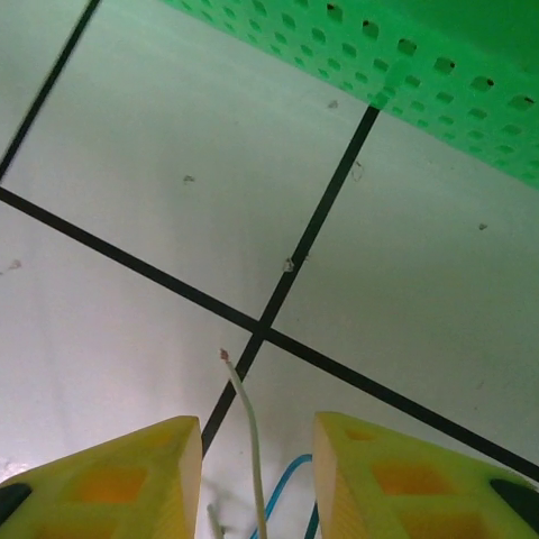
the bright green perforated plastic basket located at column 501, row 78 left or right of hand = Right
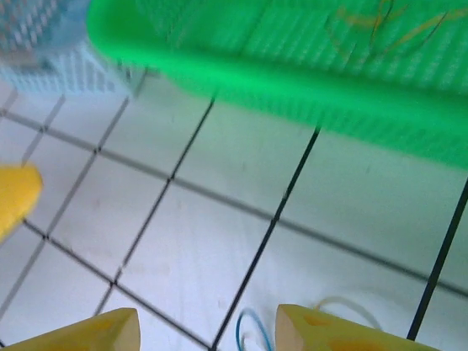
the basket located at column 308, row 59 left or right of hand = Right
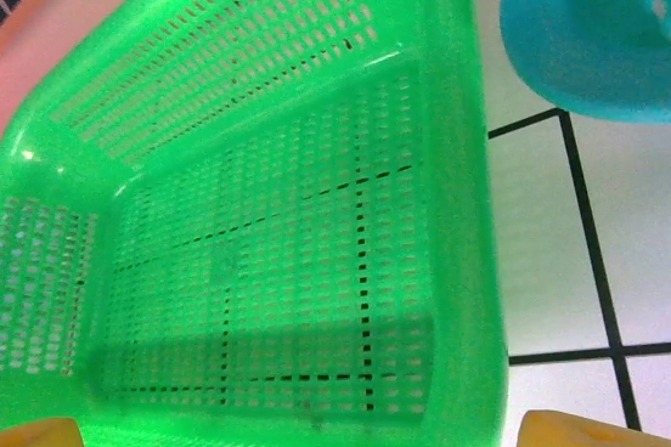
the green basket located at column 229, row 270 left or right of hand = Left
